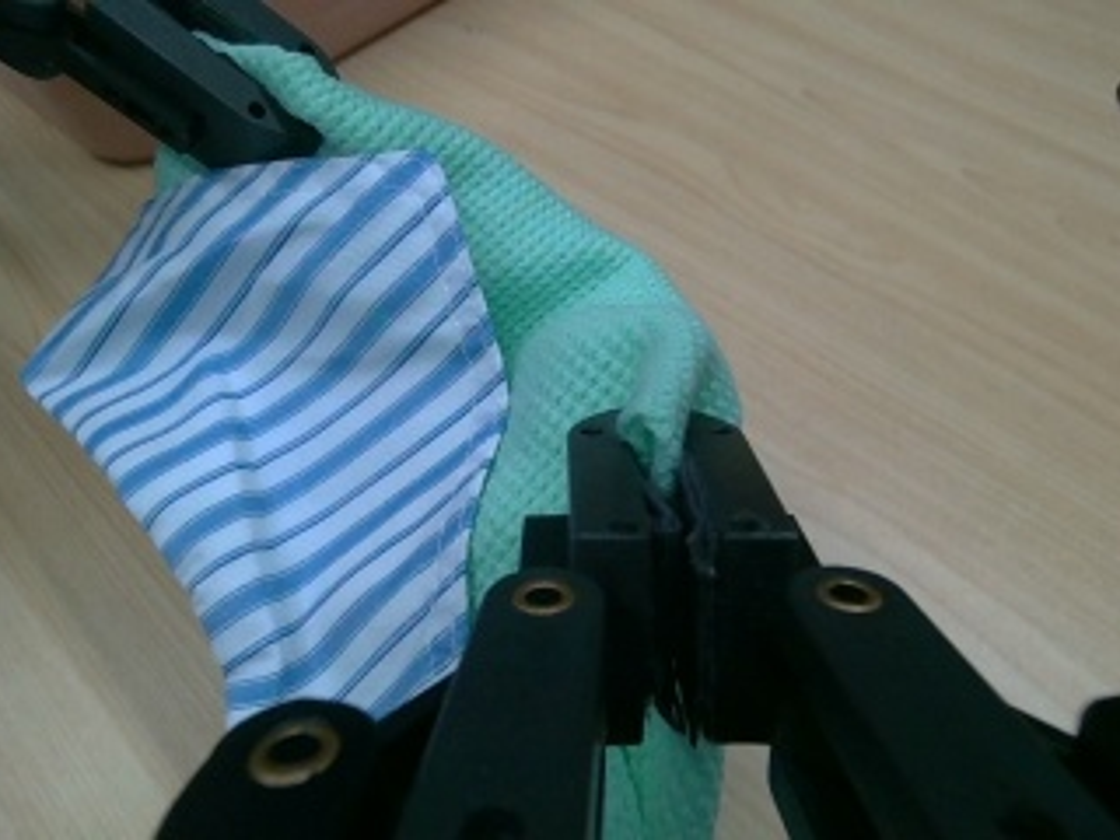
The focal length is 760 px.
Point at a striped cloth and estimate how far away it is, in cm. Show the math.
Location: (267, 372)
Opposite edges: (148, 530), (488, 322)
Size in the image = sqrt((488 - 148)**2 + (530 - 322)**2) = 399 px
Physical size ~ 6.0 cm
Depth = focal length * physical size / size in the image = 760 * 6.0 / 399 = 11.4 cm
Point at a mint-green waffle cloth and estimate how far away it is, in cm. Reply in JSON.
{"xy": [603, 334], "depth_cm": 11.0}
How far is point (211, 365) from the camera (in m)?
0.126
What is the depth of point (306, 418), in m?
0.122
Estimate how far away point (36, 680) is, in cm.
19.4
